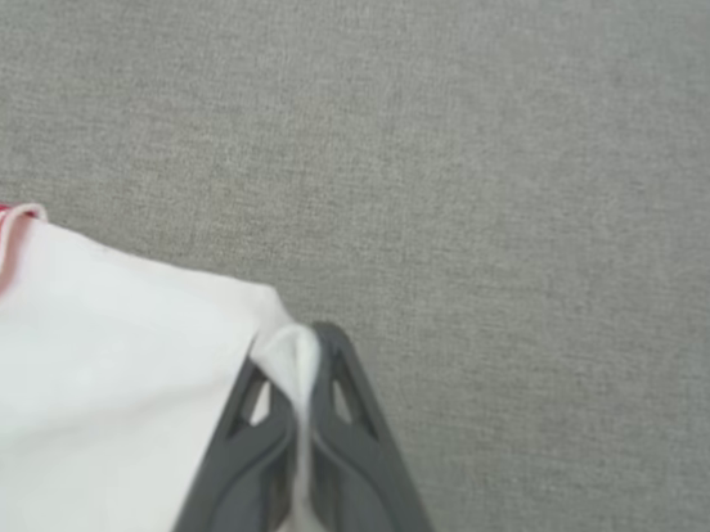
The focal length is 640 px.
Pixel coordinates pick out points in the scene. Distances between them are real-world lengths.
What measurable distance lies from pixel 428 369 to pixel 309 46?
0.146 metres

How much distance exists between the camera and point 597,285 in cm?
23.8

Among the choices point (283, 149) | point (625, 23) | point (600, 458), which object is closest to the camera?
point (600, 458)

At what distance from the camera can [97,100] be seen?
0.245 meters

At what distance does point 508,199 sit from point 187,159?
0.404 ft

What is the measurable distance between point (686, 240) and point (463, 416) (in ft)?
0.380

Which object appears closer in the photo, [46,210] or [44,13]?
[46,210]

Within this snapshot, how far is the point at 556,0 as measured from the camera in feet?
1.006

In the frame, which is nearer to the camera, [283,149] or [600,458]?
[600,458]

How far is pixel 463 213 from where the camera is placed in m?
0.243

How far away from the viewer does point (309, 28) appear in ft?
0.905

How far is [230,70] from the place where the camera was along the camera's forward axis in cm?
25.9

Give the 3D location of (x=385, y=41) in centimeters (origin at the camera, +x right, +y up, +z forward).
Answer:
(1.2, 9.6, 27.8)

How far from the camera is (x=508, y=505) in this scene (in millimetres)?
200

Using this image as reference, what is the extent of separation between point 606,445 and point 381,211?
111mm

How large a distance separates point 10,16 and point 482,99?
203 mm

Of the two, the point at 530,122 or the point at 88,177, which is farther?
the point at 530,122

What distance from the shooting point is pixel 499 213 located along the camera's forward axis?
9.67 inches

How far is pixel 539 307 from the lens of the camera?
0.231 metres

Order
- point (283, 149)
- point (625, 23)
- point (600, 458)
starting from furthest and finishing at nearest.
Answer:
point (625, 23) > point (283, 149) > point (600, 458)

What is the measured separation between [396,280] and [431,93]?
3.44 inches

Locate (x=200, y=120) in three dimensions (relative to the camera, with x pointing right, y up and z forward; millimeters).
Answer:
(-61, 57, 246)

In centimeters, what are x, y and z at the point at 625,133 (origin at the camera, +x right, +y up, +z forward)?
(11.0, 5.4, 27.3)
